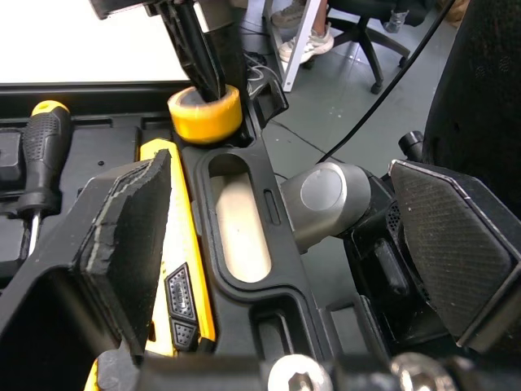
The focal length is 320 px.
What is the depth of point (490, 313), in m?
0.063
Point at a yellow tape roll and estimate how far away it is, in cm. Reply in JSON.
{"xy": [201, 122], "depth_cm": 21.6}
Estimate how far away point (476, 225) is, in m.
0.066
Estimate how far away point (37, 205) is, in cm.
18.2
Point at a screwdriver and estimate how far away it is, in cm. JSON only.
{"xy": [47, 133], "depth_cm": 20.9}
